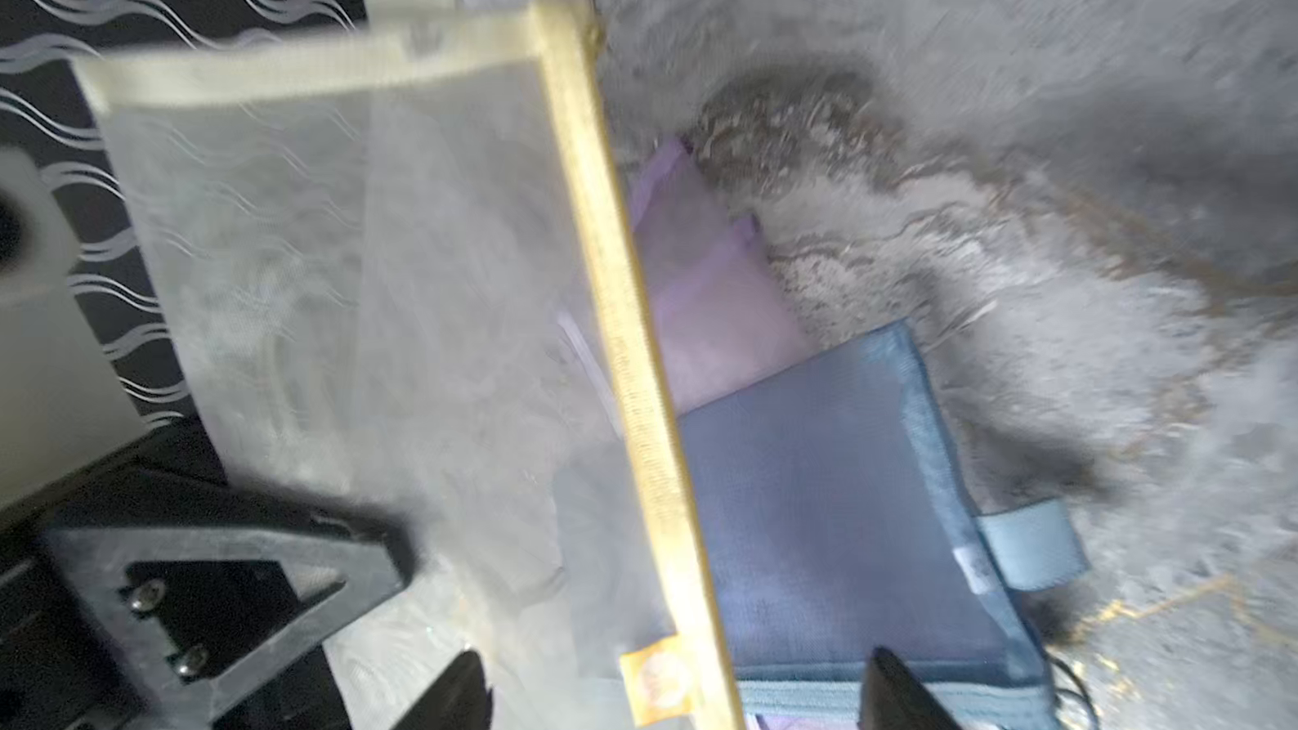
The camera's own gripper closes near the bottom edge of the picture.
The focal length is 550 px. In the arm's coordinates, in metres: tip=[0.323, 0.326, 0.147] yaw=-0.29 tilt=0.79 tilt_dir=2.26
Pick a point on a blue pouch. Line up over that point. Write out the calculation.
Blue pouch: at (809, 503)
Spot straight below the gripper: (921, 510)
Error right in the picture ≈ -0.046 m
Error up in the picture ≈ -0.007 m
Picture right, in the arm's axes = (cos(yaw), sin(yaw)) = (cos(-0.29), sin(-0.29)) = (0.958, -0.286)
Picture up, in the arm's axes = (-sin(yaw), cos(yaw)) = (0.286, 0.958)
Move = error right · picture right + error up · picture up = -0.046 · (0.958, -0.286) + (-0.007) · (0.286, 0.958) = (-0.046, 0.006) m
Goal = tip + move = (0.323, 0.326) + (-0.046, 0.006) = (0.277, 0.332) m
Distance to move = √((-0.046)² + 0.006²) = 0.046 m
Lined up before moving (within 0.02 m)? 0.046 ≥ 0.02, so no
